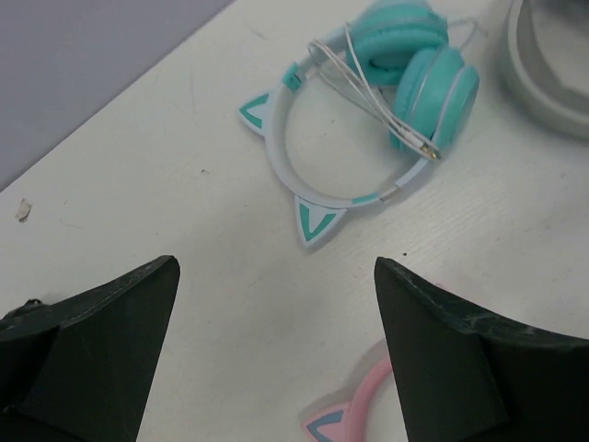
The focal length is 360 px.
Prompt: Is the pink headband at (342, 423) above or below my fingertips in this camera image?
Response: The pink headband at (342, 423) appears below the fingertips in the camera image.

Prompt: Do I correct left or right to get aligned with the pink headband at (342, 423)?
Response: To reach the pink headband at (342, 423), the hand has to go right.

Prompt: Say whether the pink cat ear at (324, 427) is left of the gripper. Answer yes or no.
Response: No.

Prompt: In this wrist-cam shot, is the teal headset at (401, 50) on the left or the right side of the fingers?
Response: In the photo, the teal headset at (401, 50) is found to the right of the gripper.

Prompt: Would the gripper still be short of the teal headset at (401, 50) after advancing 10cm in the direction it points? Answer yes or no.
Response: Yes.

